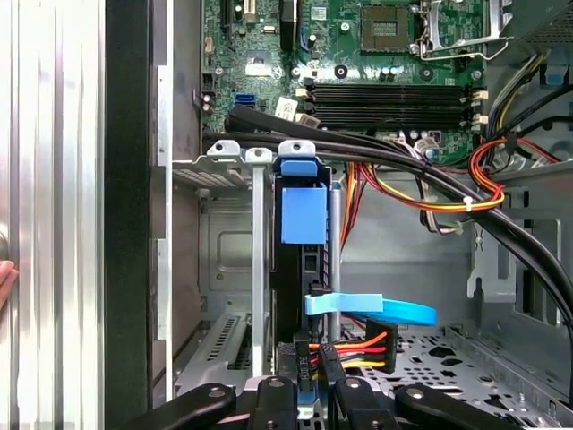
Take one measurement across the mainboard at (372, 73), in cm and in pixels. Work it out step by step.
True size ≈ 22.8 cm
Edge pixels: (203, 49), (471, 88)
Size in pixels = √((471 − 203)² + (88 − 49)²) = 271 px
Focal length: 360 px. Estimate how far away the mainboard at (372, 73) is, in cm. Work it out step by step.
Depth = focal length × true size / size in pixels = 360 × 22.8 / 271 = 30.3 cm
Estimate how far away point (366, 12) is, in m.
0.304
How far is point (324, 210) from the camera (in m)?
0.166
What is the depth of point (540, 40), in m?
0.273
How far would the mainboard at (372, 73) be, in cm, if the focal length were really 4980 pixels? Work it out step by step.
Depth = focal length × true size / size in pixels = 4980 × 22.8 / 271 = 419.0 cm
